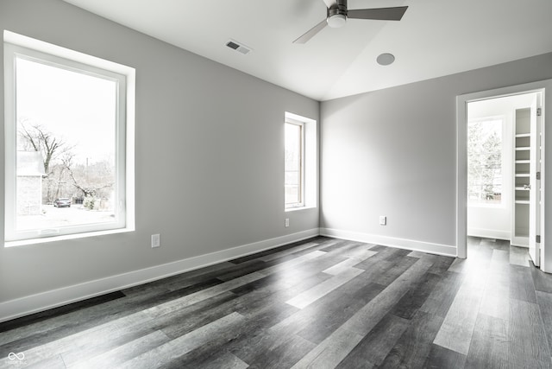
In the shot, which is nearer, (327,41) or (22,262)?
(22,262)

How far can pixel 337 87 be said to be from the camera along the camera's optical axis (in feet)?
14.9

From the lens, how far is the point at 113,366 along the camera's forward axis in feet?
5.10

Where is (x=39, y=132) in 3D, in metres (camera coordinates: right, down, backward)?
(-1.93, -0.42, -2.32)

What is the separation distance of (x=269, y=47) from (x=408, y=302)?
3001mm

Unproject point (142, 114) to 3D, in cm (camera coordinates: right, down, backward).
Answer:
(-129, -68, -276)

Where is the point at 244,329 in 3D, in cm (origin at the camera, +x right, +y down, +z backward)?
(-21, 99, -194)

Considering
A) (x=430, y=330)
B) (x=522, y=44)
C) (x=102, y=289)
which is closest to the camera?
(x=430, y=330)

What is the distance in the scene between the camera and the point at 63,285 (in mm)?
2307

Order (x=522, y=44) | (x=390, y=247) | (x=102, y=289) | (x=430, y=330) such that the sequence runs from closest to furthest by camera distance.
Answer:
(x=430, y=330) < (x=102, y=289) < (x=522, y=44) < (x=390, y=247)

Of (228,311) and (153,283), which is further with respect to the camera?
(153,283)

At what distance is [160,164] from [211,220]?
2.91 feet

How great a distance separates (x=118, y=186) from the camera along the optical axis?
2.77 meters

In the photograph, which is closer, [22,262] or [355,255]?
[22,262]

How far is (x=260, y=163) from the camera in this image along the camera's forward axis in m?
3.96

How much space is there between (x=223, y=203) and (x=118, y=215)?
1151mm

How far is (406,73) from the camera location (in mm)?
3904

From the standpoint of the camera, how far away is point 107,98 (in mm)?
2725

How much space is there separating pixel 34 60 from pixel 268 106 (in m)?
2.57

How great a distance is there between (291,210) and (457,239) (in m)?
2.30

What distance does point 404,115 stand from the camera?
162 inches

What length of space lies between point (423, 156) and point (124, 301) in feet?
12.9

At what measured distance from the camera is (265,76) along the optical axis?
12.8 feet
